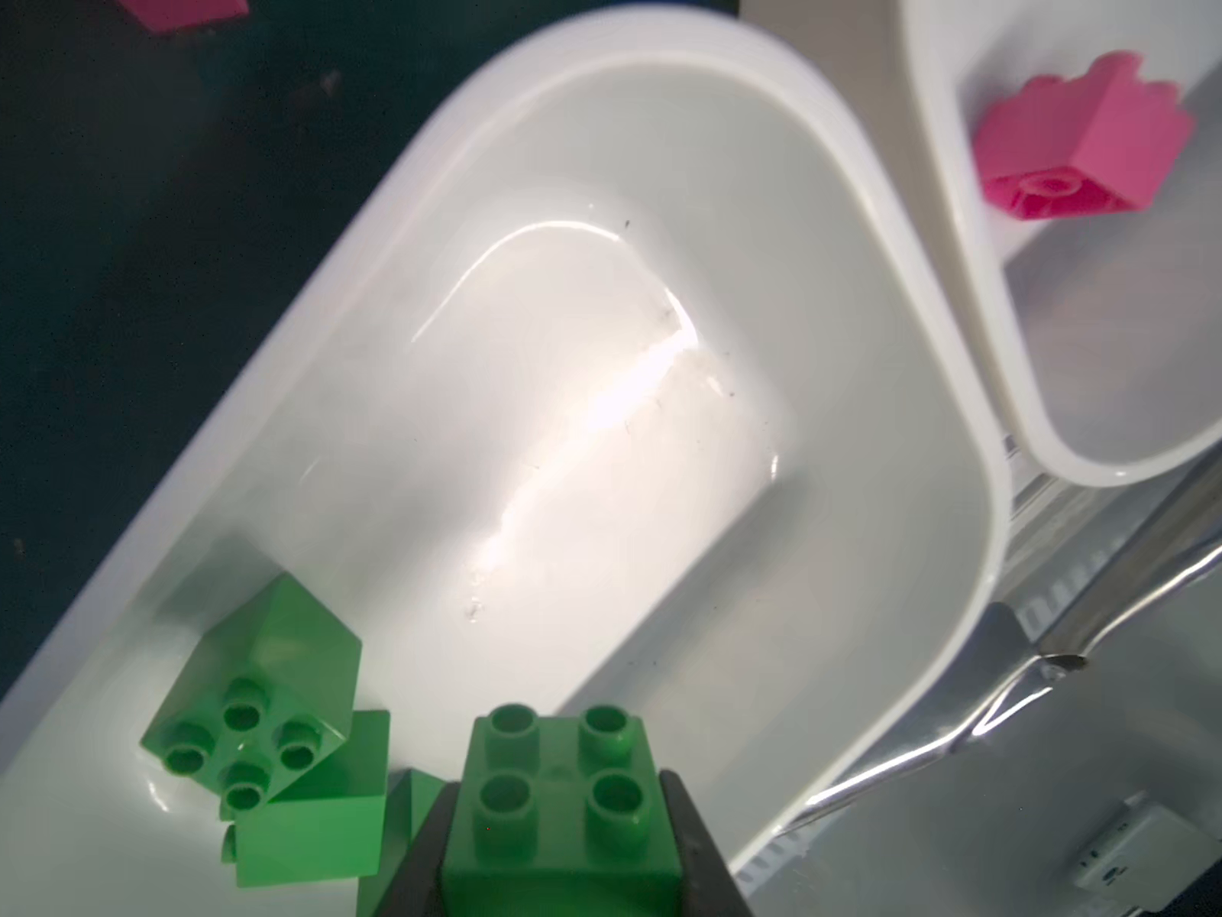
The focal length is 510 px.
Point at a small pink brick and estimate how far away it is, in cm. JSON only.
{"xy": [1080, 144], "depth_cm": 13.2}
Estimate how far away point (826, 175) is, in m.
0.083
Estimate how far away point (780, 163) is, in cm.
8.6
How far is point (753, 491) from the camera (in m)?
0.178
